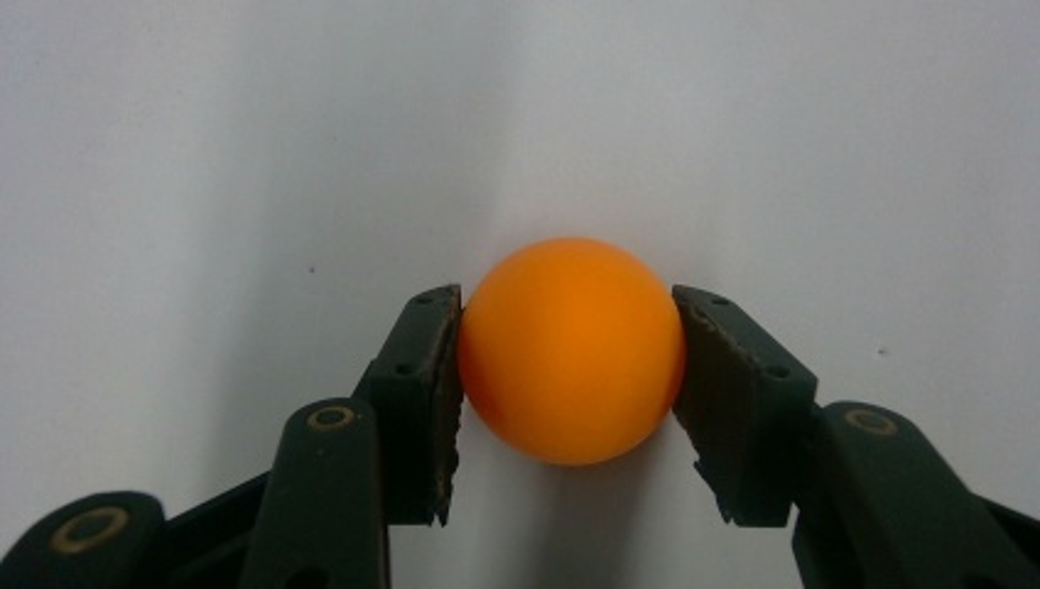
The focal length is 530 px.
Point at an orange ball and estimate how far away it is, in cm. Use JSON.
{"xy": [572, 344], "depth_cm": 7.3}
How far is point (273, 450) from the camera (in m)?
0.128
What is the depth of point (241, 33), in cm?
13.0
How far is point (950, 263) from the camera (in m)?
0.113
